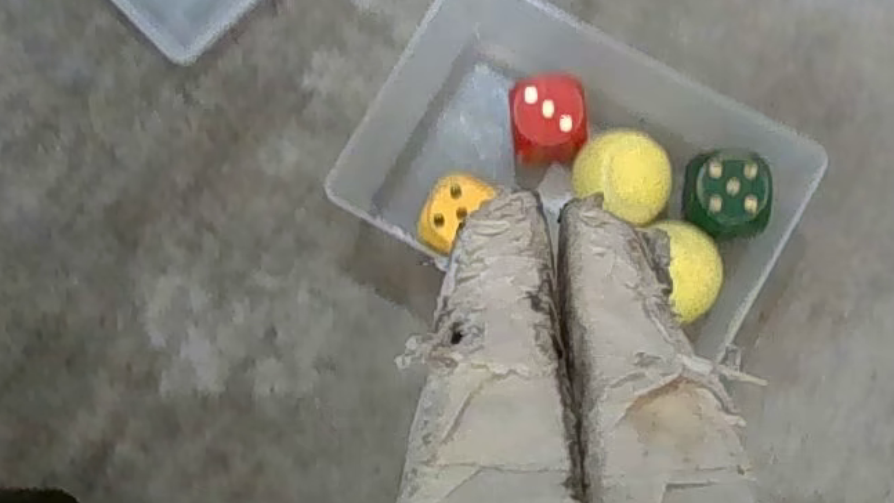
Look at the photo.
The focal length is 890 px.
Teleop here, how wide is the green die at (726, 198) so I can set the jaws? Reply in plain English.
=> Around 0.055 metres, I'd say.
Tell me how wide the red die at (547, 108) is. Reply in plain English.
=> Just about 0.048 metres.
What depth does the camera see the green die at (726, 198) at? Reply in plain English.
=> Close to 0.557 metres.
